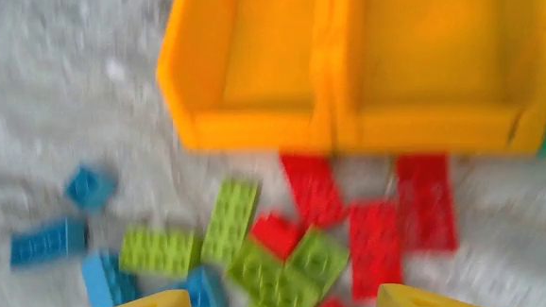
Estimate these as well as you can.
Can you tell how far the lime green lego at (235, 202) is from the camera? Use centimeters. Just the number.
29

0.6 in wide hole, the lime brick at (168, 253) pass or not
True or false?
false

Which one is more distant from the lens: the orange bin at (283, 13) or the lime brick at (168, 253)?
orange bin

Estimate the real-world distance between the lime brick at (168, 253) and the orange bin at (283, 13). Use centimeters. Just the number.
23

